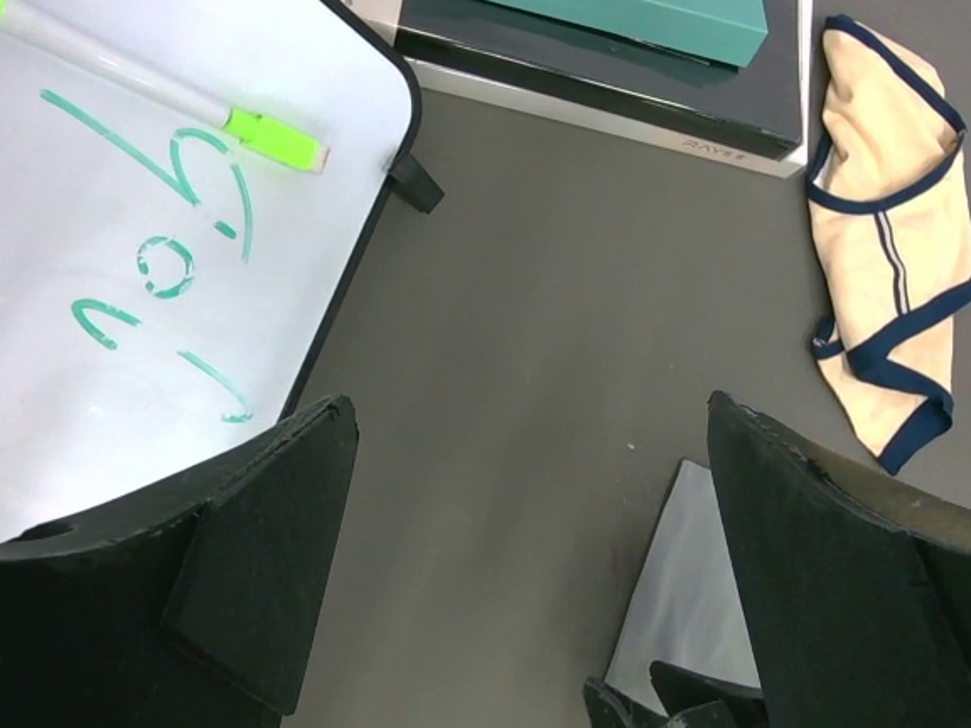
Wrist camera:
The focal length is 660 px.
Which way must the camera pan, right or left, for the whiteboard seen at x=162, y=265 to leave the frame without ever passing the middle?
Right

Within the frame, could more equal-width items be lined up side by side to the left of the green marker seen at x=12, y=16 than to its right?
No

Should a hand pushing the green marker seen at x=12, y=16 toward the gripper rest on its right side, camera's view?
No

